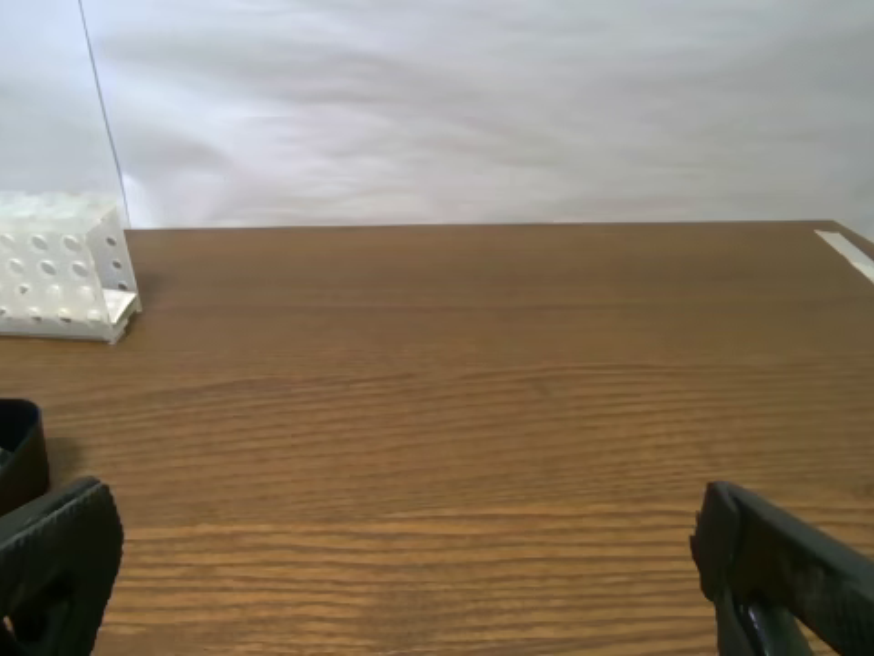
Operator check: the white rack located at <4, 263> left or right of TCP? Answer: left
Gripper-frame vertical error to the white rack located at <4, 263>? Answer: down 3.2 inches
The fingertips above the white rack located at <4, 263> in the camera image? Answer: no
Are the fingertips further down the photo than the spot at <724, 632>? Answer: no
